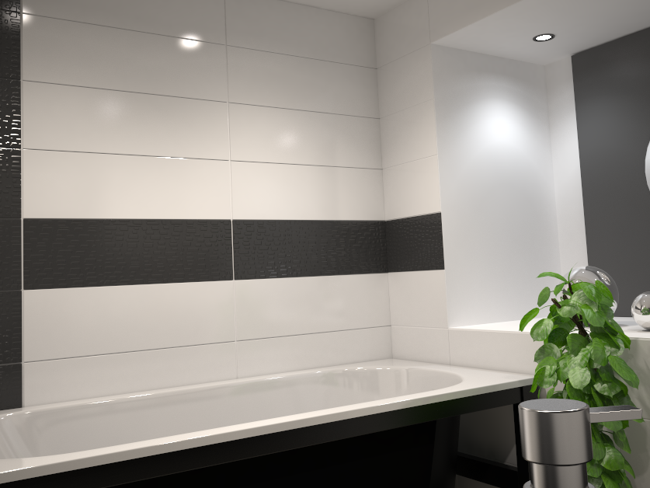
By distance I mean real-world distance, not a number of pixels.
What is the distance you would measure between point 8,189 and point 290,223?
1259 millimetres

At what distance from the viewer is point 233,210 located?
3236mm

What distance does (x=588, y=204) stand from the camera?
3557mm

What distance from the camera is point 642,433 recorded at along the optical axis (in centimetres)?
244

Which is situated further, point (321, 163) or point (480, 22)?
point (321, 163)

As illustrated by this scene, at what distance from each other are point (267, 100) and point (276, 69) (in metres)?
0.17

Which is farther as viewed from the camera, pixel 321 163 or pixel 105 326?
pixel 321 163

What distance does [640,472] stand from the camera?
245 centimetres

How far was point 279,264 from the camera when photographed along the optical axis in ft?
11.0

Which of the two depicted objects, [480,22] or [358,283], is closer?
[480,22]

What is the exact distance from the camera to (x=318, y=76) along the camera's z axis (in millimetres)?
3534

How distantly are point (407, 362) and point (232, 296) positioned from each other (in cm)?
94

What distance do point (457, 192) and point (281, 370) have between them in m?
1.21

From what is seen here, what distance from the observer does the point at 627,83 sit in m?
3.35

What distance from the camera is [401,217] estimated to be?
3.58 meters

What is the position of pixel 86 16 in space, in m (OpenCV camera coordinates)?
(-1.02, -0.97, 2.93)

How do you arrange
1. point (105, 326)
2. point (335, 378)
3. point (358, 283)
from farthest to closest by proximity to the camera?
1. point (358, 283)
2. point (335, 378)
3. point (105, 326)

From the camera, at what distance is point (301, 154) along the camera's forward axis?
3451mm

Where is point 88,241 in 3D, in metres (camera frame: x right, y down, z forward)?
(-0.98, -0.01, 2.88)

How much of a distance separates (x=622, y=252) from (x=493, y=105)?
99 centimetres

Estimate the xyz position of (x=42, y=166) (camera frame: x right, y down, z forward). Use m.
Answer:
(-1.14, -0.31, 2.80)

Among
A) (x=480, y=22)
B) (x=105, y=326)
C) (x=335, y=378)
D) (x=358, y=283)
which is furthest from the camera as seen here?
(x=358, y=283)

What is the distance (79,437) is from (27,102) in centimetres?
134
